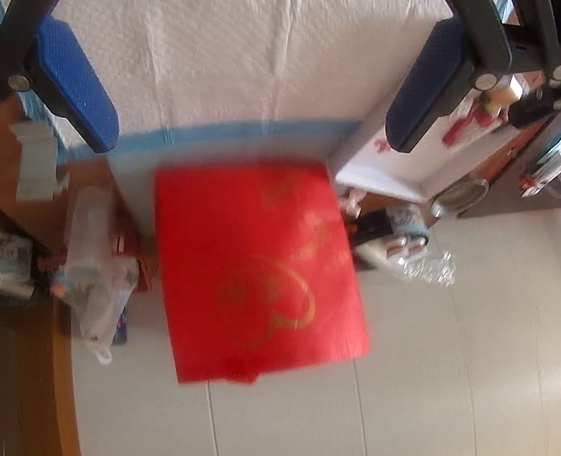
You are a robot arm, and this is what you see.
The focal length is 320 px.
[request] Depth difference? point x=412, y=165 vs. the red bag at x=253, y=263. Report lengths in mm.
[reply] 180
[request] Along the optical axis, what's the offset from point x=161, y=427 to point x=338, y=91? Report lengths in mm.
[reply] -283
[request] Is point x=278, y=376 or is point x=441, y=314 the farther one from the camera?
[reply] point x=441, y=314
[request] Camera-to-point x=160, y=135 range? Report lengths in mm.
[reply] 381
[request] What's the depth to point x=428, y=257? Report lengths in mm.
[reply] 850
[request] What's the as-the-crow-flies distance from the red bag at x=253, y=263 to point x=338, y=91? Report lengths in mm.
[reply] 236
